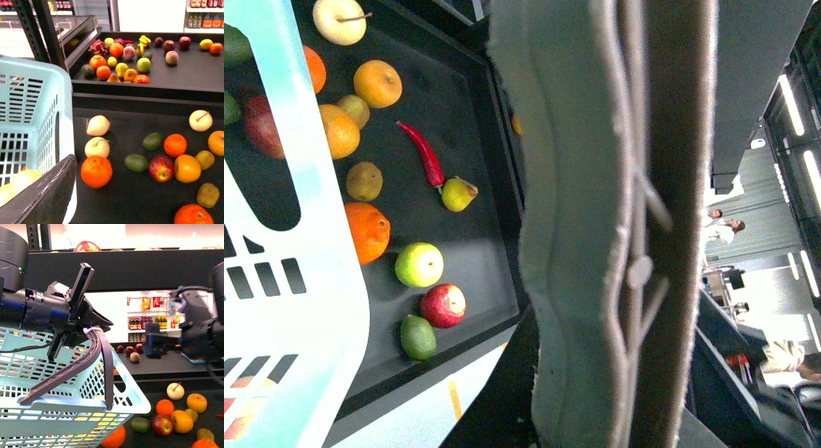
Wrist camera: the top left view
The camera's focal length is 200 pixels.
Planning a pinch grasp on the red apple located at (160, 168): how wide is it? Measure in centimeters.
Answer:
About 8.0 cm, judging by the image.
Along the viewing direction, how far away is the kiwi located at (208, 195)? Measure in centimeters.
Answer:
Close to 56.3 cm.
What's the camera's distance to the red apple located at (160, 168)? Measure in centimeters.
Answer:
Maybe 61.0 cm.
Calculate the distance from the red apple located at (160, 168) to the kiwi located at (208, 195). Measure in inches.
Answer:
Around 6.0 in, point to point.
